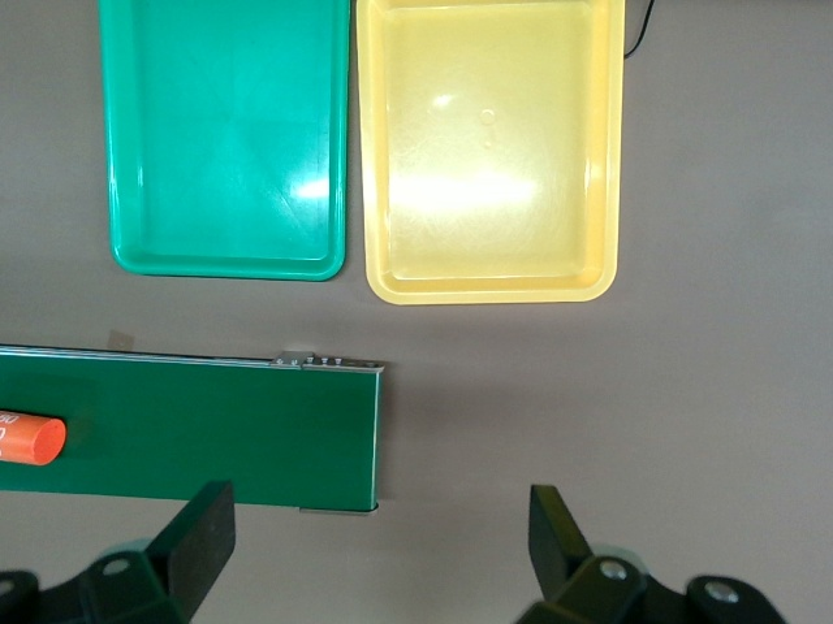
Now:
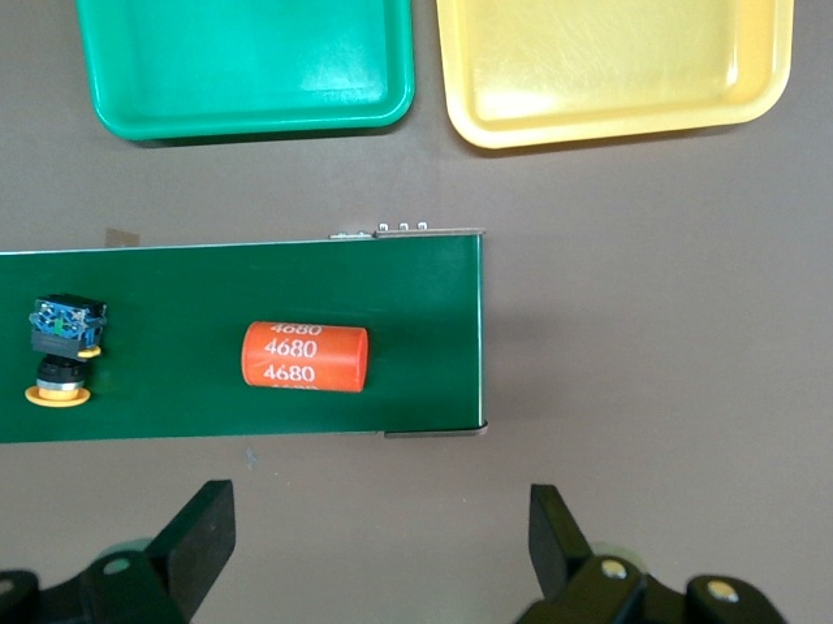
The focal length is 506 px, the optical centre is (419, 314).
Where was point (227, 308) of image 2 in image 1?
[191, 408]
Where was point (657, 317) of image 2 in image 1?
[521, 433]
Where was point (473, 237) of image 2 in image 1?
[373, 375]
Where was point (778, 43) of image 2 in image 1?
[608, 250]
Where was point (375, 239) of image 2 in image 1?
[302, 370]
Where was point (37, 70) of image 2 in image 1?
[73, 215]
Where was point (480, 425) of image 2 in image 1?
[372, 508]
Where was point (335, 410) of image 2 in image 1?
[263, 488]
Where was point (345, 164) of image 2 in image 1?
[292, 301]
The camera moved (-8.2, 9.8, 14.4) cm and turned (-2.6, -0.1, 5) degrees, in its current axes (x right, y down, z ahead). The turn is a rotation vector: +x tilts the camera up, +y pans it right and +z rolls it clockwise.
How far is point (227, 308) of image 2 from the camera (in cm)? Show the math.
Same point in image 1: (191, 408)
Lens distortion: small
Without the rotation = (191, 408) rotated by (2.6, 0.1, -5) degrees = (202, 404)
Shift in y = 404 - 308 = 96 px
Pixels from centre = 404 - 314 = 90 px
Depth = (focal length * move down - pixels from centre * move ahead) / shift = (506 * 9.8 - 90 * 14.4) / 96 = (4958.8 - 1296) / 96 = 3662.8 / 96 = 38.2 cm
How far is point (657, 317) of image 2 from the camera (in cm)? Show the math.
Same point in image 1: (521, 433)
Lens distortion: small
Without the rotation = (521, 433) rotated by (2.6, 0.1, -5) degrees = (530, 400)
Shift in x = 530 - 657 = -127 px
Pixels from centre = 530 - 419 = 111 px
Depth = (focal length * move right - pixels from centre * move ahead) / shift = (506 * (-8.2) - 111 * 14.4) / (-127) = (-4149.2 - 1598.4) / (-127) = -5747.6 / (-127) = 45.3 cm
